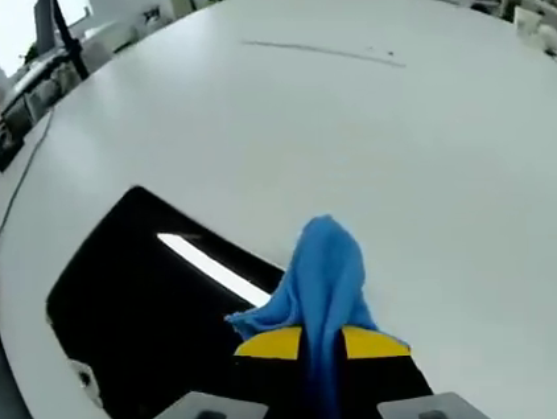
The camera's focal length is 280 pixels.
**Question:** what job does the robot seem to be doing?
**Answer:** wiping a shiny black panel

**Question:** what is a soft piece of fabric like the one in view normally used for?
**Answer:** it's normally used for wiping or drying surfaces.

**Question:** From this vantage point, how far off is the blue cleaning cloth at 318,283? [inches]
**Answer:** The camera depth at the blue cleaning cloth at 318,283 is 4.4 inches.

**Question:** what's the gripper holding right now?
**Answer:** it's holding a blue cloth between its fingers.

